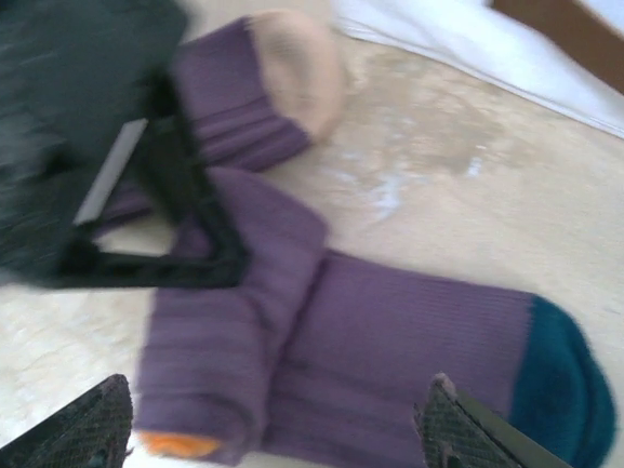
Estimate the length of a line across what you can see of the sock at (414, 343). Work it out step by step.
Actual size ≈ 16.5 cm
Edges: (156, 306), (599, 370)
Apparent size = sqrt((599 - 156)^2 + (370 - 306)^2) = 448 px
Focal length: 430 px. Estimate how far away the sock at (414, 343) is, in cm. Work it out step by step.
Distance from the camera = focal length * actual size / apparent size = 430 * 16.5 / 448 = 15.8 cm
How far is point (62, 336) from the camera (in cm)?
18.0
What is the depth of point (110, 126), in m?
0.090
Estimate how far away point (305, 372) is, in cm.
16.2
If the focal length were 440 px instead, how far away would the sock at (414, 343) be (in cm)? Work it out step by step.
Distance from the camera = focal length * actual size / apparent size = 440 * 16.5 / 448 = 16.2 cm
